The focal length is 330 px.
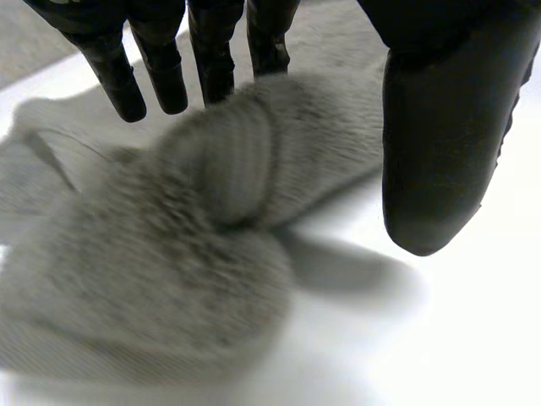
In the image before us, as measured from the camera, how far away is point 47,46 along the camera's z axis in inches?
20.62

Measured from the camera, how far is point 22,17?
491 mm

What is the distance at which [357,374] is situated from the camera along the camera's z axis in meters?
0.147

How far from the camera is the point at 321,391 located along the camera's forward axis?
0.479 ft
